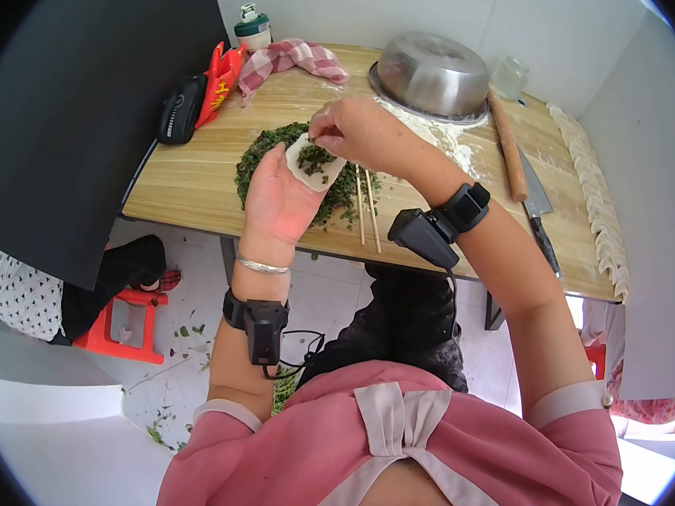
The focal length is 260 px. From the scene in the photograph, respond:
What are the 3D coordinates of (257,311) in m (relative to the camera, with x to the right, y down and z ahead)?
(-0.074, 0.053, 0.227)

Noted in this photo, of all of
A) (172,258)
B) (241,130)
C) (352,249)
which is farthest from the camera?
(172,258)

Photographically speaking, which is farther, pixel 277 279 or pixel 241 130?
pixel 241 130

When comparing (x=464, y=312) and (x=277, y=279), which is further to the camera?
(x=464, y=312)

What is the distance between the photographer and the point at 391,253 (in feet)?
1.176

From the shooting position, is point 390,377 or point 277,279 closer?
point 277,279

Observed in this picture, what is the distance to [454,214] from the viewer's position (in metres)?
0.219

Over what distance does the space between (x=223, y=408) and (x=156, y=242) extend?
0.779m

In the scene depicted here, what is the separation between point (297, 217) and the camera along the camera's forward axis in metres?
0.274

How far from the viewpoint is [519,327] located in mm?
227

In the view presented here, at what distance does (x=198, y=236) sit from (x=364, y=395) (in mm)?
1138

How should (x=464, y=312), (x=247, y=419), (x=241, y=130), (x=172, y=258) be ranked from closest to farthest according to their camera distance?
(x=247, y=419), (x=241, y=130), (x=464, y=312), (x=172, y=258)

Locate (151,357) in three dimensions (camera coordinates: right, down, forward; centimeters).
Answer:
(-89.4, 49.9, 93.3)

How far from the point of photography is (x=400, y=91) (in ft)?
1.443

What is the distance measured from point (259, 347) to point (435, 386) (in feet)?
0.961

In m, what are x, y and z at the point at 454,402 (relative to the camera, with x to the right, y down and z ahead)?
(0.121, 0.156, 0.219)

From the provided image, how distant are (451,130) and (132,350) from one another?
152.5 centimetres

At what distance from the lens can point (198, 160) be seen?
424mm

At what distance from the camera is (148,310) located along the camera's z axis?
0.900 meters

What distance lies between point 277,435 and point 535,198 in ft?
1.786

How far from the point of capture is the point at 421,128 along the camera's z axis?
17.28 inches

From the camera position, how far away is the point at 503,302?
24.3cm

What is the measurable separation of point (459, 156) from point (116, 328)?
1.548 metres
